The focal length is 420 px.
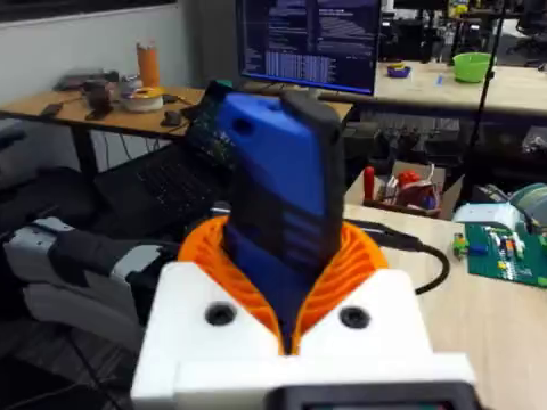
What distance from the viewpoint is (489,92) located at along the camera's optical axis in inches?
83.77

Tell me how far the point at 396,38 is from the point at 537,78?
0.866 metres

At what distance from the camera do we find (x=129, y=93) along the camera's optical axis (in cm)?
188.8

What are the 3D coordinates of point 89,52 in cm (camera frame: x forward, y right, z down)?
(252.9, -112.3, -93.0)

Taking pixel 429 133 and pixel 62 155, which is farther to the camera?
pixel 429 133

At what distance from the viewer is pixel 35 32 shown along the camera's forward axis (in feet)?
7.180

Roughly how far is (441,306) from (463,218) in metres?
0.329

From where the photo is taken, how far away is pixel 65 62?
2372 millimetres

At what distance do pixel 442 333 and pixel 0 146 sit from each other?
2.019 metres

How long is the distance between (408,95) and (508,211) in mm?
1353

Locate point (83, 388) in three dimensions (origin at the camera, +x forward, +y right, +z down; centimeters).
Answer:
(155.7, -70.5, 68.5)

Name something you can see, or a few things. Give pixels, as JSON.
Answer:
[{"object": "screwdriver", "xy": [280, 183]}]

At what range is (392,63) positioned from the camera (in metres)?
2.725

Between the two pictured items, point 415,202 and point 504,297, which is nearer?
point 504,297

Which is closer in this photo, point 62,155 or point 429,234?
point 429,234

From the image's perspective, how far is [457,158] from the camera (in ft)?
8.692

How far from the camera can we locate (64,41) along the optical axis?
2.357m

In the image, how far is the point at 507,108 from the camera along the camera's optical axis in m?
1.925
